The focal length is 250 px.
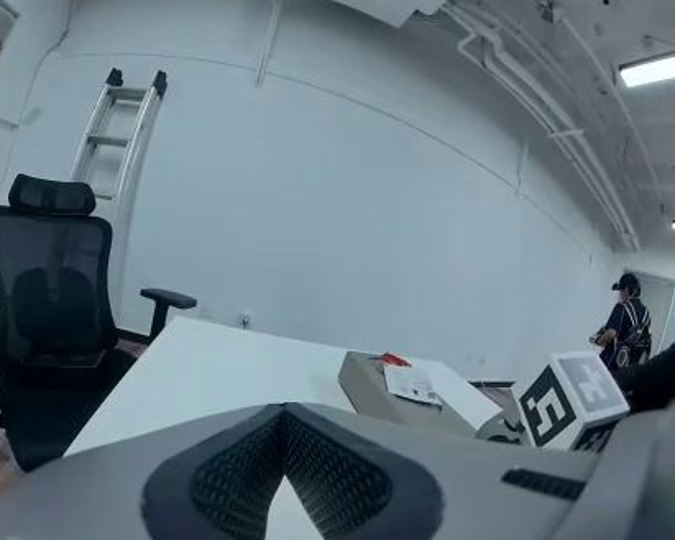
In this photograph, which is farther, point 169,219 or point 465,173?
point 465,173

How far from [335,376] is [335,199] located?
1455mm

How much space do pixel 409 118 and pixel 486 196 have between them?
102.7 centimetres

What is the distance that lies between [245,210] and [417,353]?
6.226 ft

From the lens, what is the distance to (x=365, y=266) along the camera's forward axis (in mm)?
1896

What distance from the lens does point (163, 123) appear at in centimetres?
129.7

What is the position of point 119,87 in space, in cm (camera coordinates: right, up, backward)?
(-132.3, 123.8, -101.0)

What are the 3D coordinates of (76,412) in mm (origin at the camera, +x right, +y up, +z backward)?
(-644, -370, -352)

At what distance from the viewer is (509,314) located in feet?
8.55

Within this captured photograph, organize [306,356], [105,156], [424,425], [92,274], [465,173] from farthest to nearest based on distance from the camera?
[465,173]
[105,156]
[92,274]
[306,356]
[424,425]

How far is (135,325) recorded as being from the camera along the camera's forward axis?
1.40 meters

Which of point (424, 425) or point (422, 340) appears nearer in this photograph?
point (424, 425)

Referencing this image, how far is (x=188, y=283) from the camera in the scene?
1507 mm

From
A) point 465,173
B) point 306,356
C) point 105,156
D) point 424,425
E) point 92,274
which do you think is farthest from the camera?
point 465,173

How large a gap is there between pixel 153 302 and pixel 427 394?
70.40 inches

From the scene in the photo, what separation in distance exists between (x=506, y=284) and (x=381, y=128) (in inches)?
78.80

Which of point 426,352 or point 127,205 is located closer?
point 127,205

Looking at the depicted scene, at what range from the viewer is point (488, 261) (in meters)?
2.35

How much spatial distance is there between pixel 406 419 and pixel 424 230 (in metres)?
1.92

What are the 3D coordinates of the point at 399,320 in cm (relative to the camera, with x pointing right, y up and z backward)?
(52.8, -41.9, -207.7)

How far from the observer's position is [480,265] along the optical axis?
2312 mm

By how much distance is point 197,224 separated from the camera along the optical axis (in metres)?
1.47

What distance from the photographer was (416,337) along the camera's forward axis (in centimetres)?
217.0
